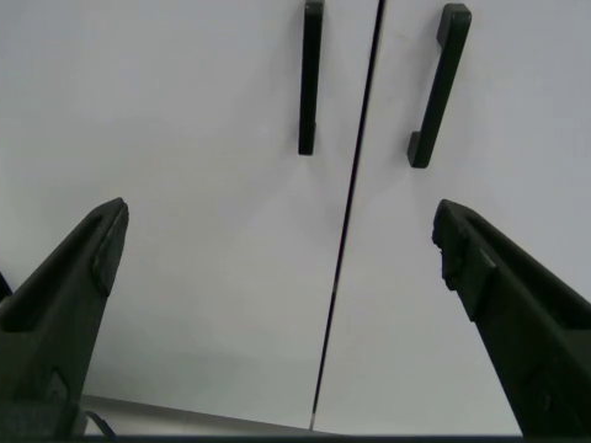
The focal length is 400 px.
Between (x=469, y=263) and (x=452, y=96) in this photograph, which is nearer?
(x=469, y=263)

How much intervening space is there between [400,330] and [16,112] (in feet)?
1.351

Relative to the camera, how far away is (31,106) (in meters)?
0.320

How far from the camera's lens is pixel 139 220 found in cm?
37.9

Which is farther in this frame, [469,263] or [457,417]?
[457,417]

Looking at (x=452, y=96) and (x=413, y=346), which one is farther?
(x=413, y=346)

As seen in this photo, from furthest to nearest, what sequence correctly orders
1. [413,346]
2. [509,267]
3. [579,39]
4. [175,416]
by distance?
1. [175,416]
2. [413,346]
3. [579,39]
4. [509,267]

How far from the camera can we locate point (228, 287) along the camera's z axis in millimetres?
415

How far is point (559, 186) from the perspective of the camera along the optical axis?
313 millimetres

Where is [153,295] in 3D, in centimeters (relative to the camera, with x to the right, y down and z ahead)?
(-15.9, 8.3, 43.8)

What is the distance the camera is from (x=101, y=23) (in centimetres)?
27.9

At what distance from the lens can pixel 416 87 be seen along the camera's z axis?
0.918ft

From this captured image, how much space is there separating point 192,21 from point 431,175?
206 mm

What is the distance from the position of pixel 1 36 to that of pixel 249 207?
0.763 feet

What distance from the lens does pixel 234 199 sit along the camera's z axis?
350mm

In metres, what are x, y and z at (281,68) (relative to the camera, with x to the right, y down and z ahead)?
(-0.010, -0.106, 0.280)

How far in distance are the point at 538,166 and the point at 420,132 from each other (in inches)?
3.73

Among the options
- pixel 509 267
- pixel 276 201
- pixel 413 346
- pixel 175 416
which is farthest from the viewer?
pixel 175 416

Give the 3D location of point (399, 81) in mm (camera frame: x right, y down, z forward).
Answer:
(69, -93, 278)

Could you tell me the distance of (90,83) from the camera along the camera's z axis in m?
0.306

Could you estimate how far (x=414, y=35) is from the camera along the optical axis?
0.260 metres

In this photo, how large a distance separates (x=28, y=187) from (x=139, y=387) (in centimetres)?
33.1

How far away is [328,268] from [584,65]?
0.768 ft
